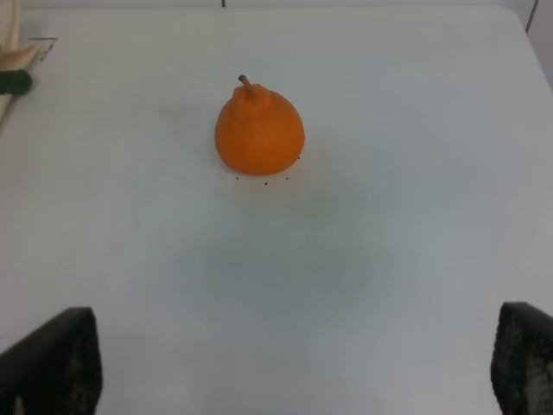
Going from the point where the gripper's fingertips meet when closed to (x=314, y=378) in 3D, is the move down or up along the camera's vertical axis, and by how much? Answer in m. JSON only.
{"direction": "down", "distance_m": 0.088}

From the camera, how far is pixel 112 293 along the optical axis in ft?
1.357

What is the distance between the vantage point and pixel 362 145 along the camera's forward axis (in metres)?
0.522

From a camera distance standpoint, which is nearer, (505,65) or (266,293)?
(266,293)

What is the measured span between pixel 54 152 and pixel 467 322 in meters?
0.405

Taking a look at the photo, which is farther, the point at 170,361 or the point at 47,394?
the point at 170,361

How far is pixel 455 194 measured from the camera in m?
0.479

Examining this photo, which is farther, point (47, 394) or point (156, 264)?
point (156, 264)

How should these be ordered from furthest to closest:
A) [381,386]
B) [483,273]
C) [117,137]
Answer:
[117,137] > [483,273] > [381,386]

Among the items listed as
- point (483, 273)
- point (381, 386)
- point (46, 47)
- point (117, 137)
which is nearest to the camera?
point (381, 386)

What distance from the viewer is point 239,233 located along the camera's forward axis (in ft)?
1.482

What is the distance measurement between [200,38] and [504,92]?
1.176 ft

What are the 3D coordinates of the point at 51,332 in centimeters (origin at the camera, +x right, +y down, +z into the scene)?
(-4.5, 2.5, 10.5)

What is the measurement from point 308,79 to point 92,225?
28.7 cm

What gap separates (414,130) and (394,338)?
0.235m

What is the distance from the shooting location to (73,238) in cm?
45.0

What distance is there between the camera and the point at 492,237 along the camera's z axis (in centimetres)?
44.7

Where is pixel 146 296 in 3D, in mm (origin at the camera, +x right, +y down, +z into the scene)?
(-103, 68, 412)

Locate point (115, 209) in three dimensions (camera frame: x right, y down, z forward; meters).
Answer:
(-0.145, 0.001, 0.470)

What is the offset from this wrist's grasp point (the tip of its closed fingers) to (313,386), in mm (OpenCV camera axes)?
(21, 93, 244)

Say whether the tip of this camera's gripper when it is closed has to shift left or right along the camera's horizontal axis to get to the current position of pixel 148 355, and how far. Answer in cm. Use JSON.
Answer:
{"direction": "left", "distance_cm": 9.6}

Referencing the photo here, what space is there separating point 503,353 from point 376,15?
629mm

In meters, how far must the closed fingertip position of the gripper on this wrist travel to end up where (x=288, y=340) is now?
0.274

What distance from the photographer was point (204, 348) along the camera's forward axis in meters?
0.383

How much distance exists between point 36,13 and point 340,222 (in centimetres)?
51.1

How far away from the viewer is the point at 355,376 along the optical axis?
0.368m

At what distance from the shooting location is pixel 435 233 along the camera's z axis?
450 millimetres
